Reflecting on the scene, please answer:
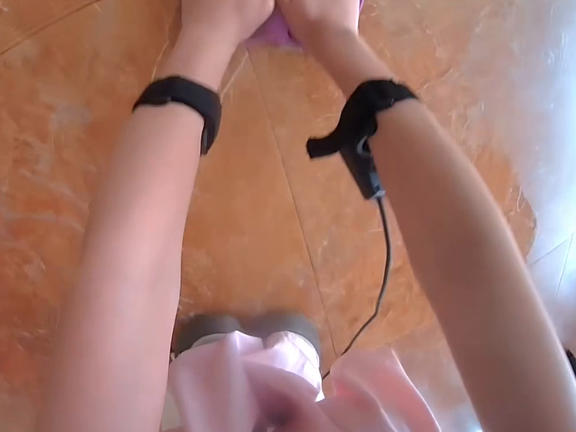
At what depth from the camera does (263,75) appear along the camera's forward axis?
33.0 cm

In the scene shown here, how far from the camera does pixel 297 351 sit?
0.425 metres

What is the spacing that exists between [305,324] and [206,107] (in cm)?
36.0

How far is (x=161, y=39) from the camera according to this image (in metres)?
0.290

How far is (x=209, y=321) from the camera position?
45.0 centimetres

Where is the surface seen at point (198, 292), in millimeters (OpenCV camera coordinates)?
(-109, 95, 425)

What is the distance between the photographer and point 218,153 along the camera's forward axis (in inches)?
13.89

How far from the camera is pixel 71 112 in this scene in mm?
296

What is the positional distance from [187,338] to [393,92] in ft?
1.315

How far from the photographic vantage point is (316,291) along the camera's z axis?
1.564ft

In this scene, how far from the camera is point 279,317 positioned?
0.474m

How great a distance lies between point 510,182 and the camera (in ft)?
1.615

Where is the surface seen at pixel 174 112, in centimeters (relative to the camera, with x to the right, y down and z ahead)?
(-6.5, -6.0, 19.2)

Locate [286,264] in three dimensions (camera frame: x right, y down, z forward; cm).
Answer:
(-0.1, 5.9, 43.5)
